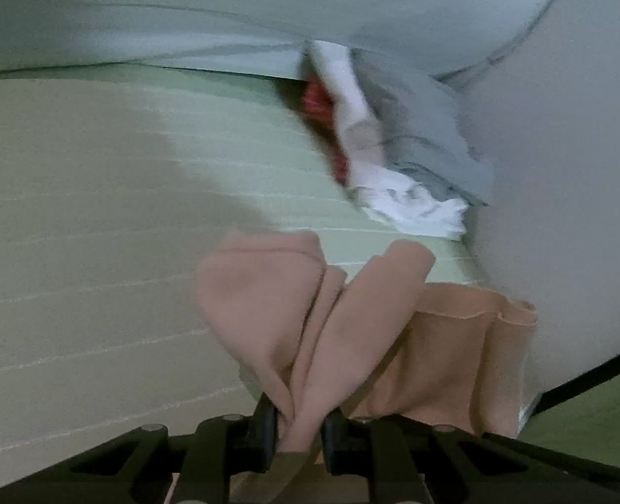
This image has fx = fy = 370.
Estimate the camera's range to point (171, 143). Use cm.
37.8 cm
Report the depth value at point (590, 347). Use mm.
498 mm
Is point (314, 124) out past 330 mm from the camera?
Yes
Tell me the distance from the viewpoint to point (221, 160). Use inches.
16.0 in
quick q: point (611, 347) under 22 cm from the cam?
No
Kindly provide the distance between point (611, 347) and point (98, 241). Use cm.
73.5 cm
